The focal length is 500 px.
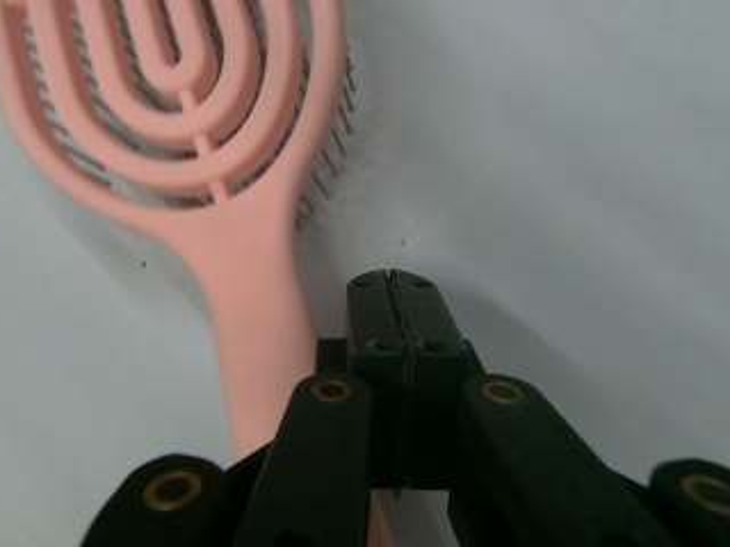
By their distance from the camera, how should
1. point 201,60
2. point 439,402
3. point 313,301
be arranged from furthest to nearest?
1. point 313,301
2. point 201,60
3. point 439,402

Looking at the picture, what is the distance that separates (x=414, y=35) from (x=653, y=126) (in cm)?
6.4

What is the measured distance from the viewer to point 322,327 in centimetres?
11.7

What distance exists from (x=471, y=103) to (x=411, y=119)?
0.016 m

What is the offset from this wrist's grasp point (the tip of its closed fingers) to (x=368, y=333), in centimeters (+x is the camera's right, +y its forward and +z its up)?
(-0.2, -3.4, -0.3)

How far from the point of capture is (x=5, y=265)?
4.90 inches

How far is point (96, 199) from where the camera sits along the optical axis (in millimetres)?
100

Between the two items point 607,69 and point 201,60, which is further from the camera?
point 607,69

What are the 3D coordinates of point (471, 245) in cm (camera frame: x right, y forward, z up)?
(2.5, 12.2, 0.7)

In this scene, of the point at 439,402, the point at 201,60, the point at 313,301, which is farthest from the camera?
the point at 313,301

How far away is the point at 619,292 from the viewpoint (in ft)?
0.388

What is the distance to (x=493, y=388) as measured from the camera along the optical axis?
0.070 m

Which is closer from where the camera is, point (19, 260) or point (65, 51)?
point (65, 51)

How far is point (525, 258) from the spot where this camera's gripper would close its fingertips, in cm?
3.8

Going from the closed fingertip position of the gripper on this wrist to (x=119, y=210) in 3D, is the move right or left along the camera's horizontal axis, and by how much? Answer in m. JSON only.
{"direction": "left", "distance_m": 0.053}

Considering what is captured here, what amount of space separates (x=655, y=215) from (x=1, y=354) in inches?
6.50

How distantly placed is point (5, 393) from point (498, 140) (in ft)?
0.456

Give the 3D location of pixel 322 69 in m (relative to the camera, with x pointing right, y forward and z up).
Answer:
(-0.009, 0.102, 0.042)

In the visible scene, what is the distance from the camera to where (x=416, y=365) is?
2.87 inches

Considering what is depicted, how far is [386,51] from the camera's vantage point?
0.434 feet

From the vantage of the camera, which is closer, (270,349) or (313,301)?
(270,349)

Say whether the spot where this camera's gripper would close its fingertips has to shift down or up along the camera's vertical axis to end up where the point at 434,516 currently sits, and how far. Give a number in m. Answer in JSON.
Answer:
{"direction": "down", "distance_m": 0.038}

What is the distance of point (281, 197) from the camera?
3.87 inches

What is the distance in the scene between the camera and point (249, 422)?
0.076m

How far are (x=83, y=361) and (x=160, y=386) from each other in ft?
0.070

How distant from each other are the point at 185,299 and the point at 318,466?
7.9 cm

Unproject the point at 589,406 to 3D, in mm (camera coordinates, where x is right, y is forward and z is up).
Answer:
(50, 114, -30)
